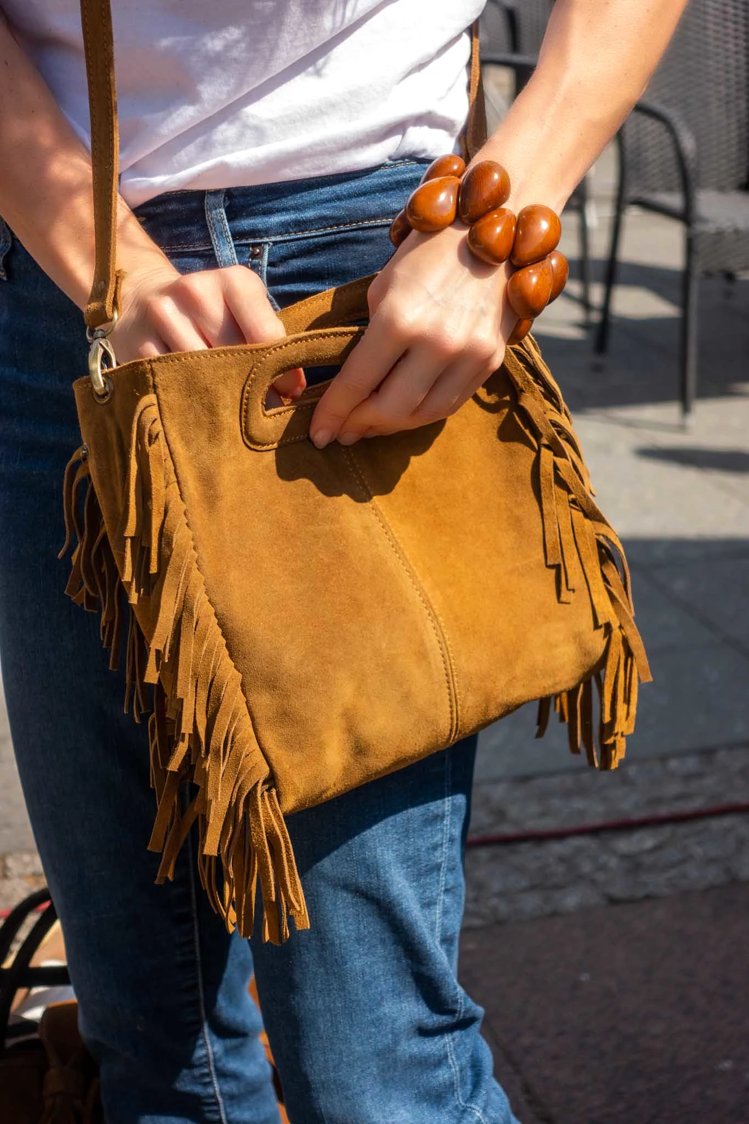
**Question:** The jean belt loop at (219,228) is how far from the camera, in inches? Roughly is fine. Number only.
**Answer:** 44

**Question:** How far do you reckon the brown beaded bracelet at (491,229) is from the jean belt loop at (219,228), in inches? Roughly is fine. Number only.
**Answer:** 7

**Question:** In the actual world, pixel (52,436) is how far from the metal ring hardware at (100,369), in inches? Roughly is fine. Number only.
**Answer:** 5

